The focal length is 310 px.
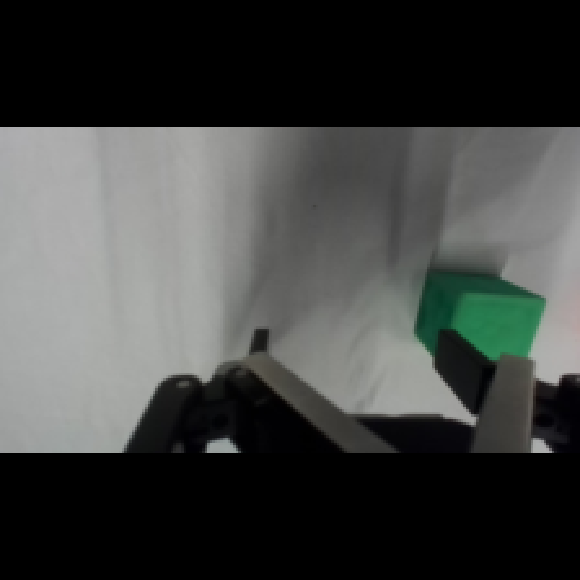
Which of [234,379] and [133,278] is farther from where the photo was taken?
[133,278]

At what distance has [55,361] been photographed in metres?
0.281

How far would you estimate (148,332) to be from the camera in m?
0.271

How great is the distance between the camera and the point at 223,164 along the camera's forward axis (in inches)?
8.99

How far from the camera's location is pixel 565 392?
103 mm

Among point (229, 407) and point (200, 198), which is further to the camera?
point (200, 198)

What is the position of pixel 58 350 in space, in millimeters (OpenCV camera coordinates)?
(-207, 51, 278)

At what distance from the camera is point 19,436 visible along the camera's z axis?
1.009ft

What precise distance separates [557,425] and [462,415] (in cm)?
20.8

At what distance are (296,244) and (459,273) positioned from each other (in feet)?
0.430

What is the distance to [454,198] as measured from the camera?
232 mm

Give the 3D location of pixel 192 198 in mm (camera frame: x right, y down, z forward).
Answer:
(-74, -72, 236)

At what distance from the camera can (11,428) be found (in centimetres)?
30.5

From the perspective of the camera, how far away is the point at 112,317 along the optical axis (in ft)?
0.876

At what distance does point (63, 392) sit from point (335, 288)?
0.268 m

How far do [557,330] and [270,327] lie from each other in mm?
239

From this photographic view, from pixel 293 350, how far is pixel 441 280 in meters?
0.130

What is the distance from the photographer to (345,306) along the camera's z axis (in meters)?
0.259

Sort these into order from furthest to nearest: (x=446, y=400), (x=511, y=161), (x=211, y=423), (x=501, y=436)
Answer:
1. (x=446, y=400)
2. (x=511, y=161)
3. (x=211, y=423)
4. (x=501, y=436)

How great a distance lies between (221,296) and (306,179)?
114 millimetres

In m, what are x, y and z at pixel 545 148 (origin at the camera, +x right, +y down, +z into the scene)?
(0.179, -0.102, 0.220)

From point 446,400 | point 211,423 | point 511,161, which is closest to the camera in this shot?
point 211,423

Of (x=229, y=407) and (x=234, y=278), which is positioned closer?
(x=229, y=407)
